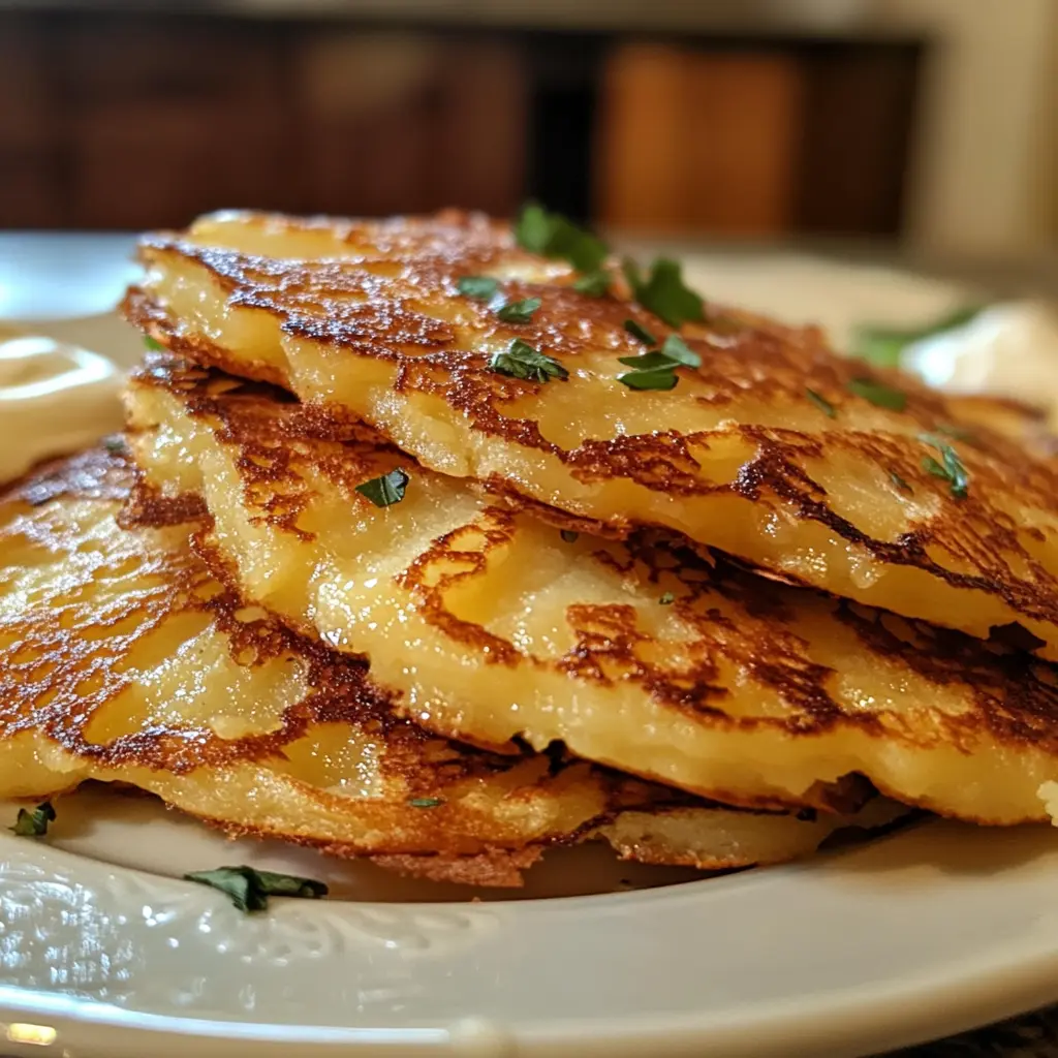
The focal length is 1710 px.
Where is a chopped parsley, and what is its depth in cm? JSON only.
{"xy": [256, 885], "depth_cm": 18.0}
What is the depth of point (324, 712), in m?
0.20
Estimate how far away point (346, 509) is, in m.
0.20
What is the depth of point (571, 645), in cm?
18.4
